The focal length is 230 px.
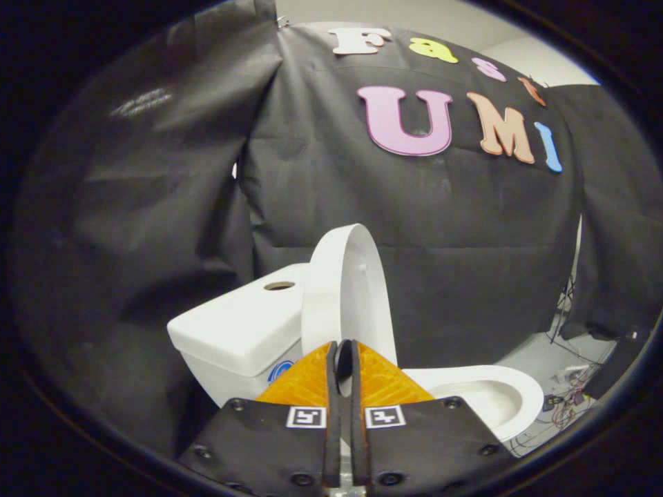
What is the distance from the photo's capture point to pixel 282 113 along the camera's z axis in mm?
577

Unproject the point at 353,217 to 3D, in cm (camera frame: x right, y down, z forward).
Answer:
(6.3, -10.2, 63.2)

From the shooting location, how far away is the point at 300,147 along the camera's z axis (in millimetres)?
602

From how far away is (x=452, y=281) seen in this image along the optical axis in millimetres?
642

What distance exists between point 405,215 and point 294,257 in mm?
346

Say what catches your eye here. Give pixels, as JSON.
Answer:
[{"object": "round flush button", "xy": [279, 285]}]

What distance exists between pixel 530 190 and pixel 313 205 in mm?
796

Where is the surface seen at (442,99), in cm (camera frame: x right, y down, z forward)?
(34.7, -57.3, 51.9)

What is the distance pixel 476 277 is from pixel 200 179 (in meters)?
0.825

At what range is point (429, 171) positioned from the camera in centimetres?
59.3

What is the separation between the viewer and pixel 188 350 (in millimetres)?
153

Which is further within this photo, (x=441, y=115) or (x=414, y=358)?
(x=414, y=358)

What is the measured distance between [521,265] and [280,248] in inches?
33.19

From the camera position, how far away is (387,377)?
0.290 feet

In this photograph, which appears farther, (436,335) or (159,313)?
(436,335)

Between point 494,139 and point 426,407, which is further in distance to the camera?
point 494,139

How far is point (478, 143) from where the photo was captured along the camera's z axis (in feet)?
1.800

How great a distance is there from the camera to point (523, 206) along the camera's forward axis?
0.585 meters
